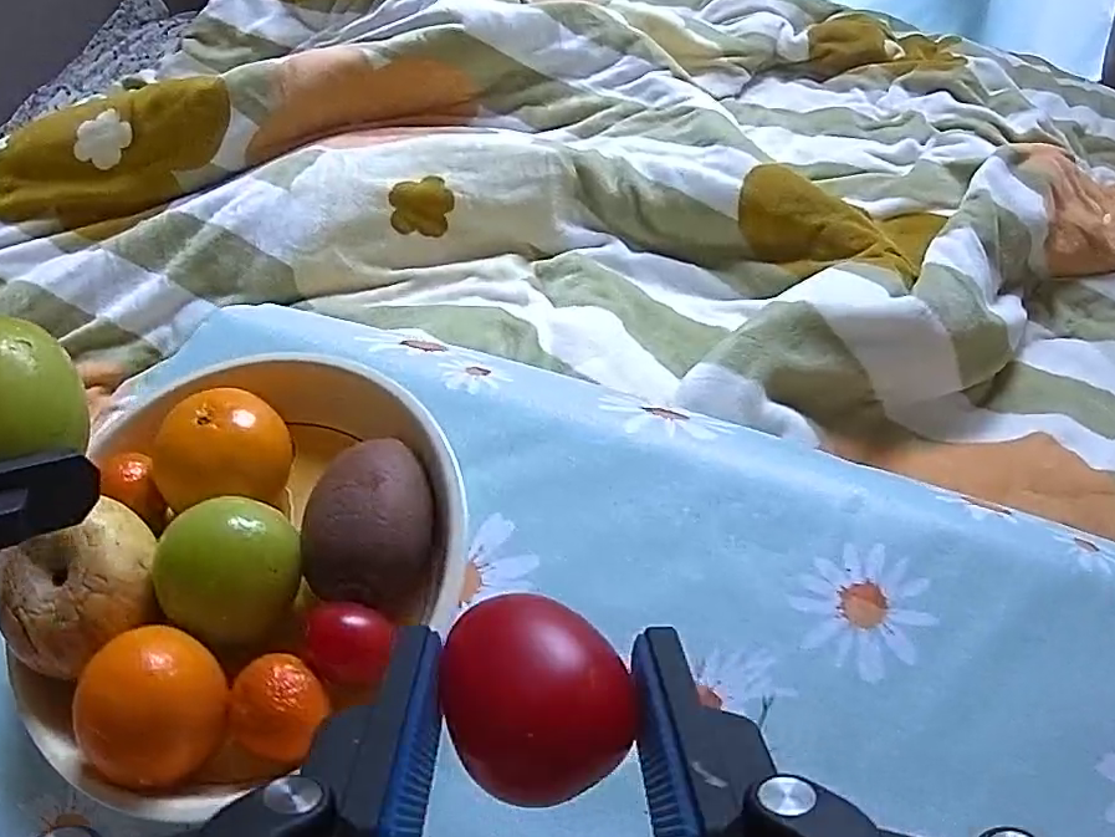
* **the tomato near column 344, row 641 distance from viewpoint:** 24 cm
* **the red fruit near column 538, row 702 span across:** 3 cm
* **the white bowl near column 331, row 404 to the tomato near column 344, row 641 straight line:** 12 cm
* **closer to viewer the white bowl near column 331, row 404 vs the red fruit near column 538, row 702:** The red fruit
